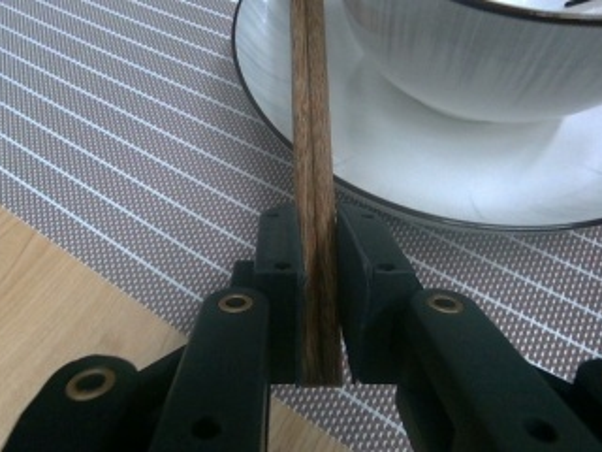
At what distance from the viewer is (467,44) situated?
103mm

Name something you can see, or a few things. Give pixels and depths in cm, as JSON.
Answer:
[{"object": "striped placemat", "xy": [113, 142], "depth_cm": 17.2}, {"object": "bowl", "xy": [518, 57], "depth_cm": 10.1}, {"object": "wooden chopsticks", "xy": [311, 142], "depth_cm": 11.0}]

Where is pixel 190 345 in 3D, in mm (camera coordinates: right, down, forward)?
(-17, 18, 61)

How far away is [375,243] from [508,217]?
0.216ft

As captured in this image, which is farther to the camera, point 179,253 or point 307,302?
point 179,253

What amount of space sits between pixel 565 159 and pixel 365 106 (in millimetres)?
75

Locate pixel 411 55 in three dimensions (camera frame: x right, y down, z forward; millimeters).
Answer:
(31, -48, 118)

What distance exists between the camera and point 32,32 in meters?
0.21

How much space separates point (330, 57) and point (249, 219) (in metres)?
0.08

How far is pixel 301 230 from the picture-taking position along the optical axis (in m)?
0.10

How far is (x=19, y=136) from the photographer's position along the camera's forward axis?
0.17 metres

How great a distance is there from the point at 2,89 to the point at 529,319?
0.24m

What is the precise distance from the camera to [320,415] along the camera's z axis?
0.12 metres

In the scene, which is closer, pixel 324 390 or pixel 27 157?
pixel 324 390

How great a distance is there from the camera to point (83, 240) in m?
0.15

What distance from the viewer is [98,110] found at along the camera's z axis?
0.594 feet

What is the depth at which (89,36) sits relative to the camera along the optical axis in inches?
8.09

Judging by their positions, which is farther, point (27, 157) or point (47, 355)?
point (27, 157)
